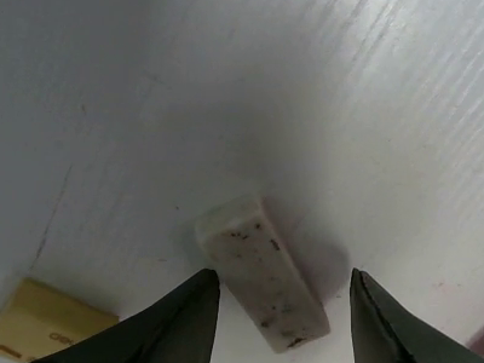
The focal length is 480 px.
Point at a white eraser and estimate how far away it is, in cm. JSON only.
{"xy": [242, 243], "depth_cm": 13.1}
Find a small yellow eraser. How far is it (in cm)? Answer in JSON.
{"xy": [40, 322], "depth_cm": 13.7}
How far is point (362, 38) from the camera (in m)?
0.11
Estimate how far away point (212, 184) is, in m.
0.13
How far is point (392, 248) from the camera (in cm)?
15.2
